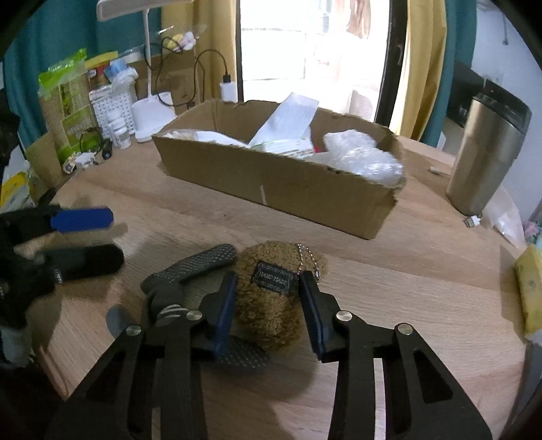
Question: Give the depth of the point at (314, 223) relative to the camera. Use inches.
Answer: 8 inches.

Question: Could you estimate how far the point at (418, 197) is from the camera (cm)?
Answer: 22 centimetres.

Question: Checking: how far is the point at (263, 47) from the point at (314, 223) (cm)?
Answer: 230 centimetres.

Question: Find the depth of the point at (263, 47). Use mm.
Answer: 1618 millimetres.

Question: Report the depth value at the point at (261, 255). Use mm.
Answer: 128 millimetres.

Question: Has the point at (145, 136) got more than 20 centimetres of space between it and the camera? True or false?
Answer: True.

